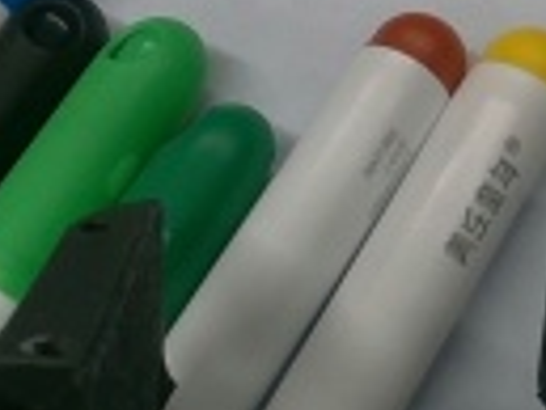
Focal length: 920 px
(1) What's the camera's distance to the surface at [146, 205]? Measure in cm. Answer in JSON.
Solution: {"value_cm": 9.5}
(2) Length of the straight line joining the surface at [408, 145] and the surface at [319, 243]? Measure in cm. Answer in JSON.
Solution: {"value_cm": 1.9}
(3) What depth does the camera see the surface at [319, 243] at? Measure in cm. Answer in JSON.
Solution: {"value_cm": 12.2}
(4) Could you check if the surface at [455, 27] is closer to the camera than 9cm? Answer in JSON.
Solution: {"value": false}
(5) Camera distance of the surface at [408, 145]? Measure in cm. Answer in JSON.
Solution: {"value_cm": 12.6}
